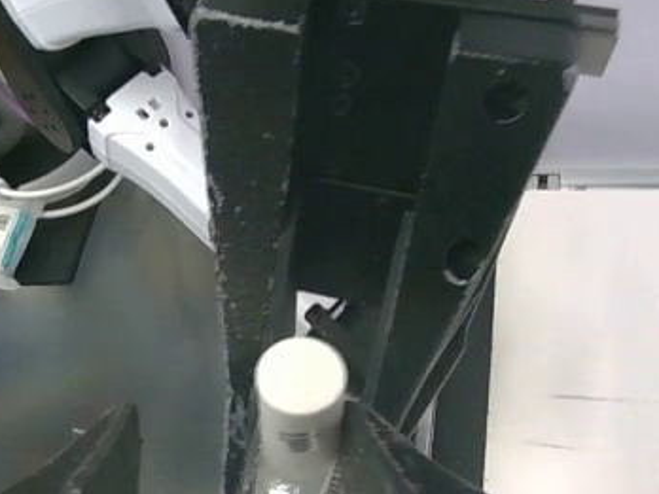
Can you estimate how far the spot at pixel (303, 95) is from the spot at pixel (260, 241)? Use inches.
That's roughly 1.2 in.
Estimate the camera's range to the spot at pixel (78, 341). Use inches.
Depth: 25.1 in.
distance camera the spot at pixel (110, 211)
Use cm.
It's roughly 74.3 cm from the lens.
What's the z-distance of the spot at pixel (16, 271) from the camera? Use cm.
The spot at pixel (16, 271) sits about 68.6 cm away.
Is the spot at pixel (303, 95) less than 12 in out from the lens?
Yes.
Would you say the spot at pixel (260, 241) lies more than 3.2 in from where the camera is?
Yes.
